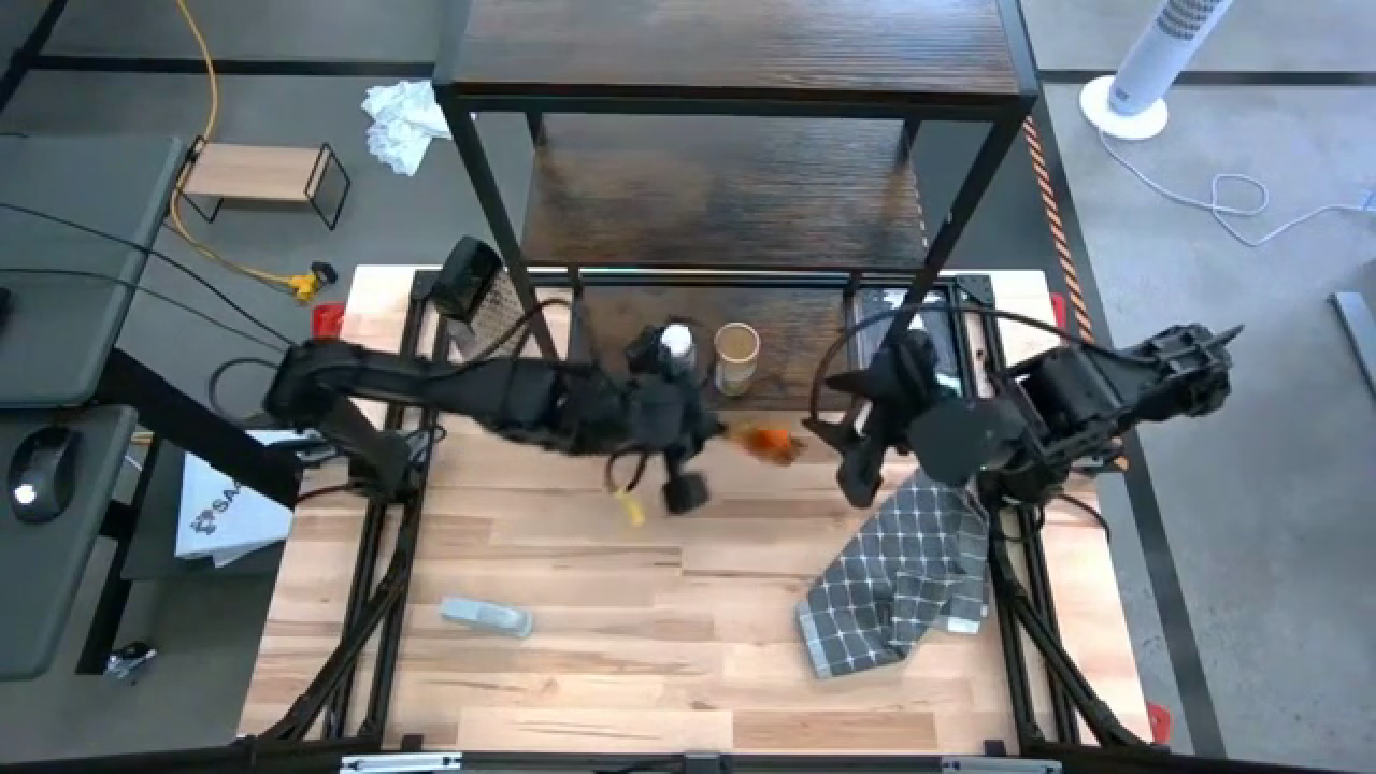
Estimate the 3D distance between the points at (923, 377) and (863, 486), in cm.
11.0
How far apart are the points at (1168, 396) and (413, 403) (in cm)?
74.4
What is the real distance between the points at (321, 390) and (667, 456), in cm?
33.2
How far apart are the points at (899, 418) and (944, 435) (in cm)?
5.3
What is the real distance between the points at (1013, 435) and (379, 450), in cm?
74.1
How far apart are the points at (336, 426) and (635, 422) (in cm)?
38.0
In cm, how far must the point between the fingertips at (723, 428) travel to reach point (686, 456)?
7.9
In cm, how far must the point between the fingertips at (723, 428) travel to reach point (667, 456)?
10.0
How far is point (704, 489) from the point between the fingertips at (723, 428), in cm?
11.4
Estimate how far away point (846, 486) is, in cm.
59.9
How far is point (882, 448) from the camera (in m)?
0.630
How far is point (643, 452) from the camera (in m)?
0.693
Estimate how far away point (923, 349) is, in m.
0.653
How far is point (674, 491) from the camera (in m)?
0.693
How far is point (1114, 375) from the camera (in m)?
0.545
